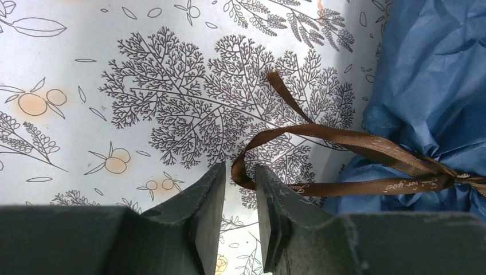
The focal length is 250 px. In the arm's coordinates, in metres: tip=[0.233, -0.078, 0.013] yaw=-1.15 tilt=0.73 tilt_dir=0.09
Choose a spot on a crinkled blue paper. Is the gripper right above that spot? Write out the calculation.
Crinkled blue paper: at (426, 110)
Spot straight below the gripper: (238, 168)
Error right in the picture ~ 0.080 m
Error up in the picture ~ 0.039 m
Picture right, in the arm's axes = (cos(yaw), sin(yaw)) = (cos(-1.15), sin(-1.15)) = (0.408, -0.913)
Picture up, in the arm's axes = (-sin(yaw), cos(yaw)) = (0.913, 0.408)
Move = error right * picture right + error up * picture up = 0.080 * (0.408, -0.913) + 0.039 * (0.913, 0.408) = (0.068, -0.057) m
Target = tip + move = (0.233, -0.078) + (0.068, -0.057) = (0.301, -0.135) m
Length of the move = sqrt(0.068**2 + (-0.057)**2) = 0.089 m
Lined up (within 0.02 m)? 0.089 >= 0.02, so no
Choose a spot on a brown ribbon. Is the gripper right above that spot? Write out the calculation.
Brown ribbon: at (434, 177)
Spot straight below the gripper: (238, 168)
Error right in the picture ~ 0.095 m
Error up in the picture ~ 0.002 m
Picture right, in the arm's axes = (cos(yaw), sin(yaw)) = (cos(-1.15), sin(-1.15)) = (0.408, -0.913)
Picture up, in the arm's axes = (-sin(yaw), cos(yaw)) = (0.913, 0.408)
Move = error right * picture right + error up * picture up = 0.095 * (0.408, -0.913) + 0.002 * (0.913, 0.408) = (0.041, -0.086) m
Target = tip + move = (0.233, -0.078) + (0.041, -0.086) = (0.274, -0.164) m
Length of the move = sqrt(0.041**2 + (-0.086)**2) = 0.095 m
Lined up (within 0.02 m)? 0.095 >= 0.02, so no
